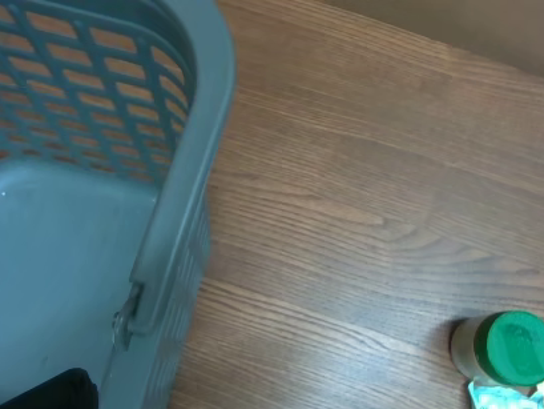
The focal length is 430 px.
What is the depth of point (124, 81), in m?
0.270
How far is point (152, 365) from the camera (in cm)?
17.3
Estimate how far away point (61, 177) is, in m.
0.424
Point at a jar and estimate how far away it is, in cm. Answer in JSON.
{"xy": [503, 341], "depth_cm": 37.6}
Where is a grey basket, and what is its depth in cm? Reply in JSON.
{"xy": [0, 120], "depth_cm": 36.5}
